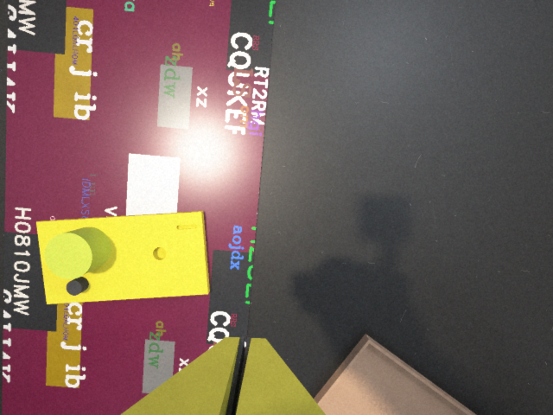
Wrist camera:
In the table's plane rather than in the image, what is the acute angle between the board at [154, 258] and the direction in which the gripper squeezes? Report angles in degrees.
5

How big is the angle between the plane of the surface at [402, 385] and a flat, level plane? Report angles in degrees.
0

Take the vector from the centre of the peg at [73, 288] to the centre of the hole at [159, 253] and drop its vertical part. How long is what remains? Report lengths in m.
0.09

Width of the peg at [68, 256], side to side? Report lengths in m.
0.04

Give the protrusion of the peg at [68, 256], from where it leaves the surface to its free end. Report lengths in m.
0.04

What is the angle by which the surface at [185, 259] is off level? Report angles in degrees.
0

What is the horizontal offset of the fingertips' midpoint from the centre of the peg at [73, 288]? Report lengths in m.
0.19

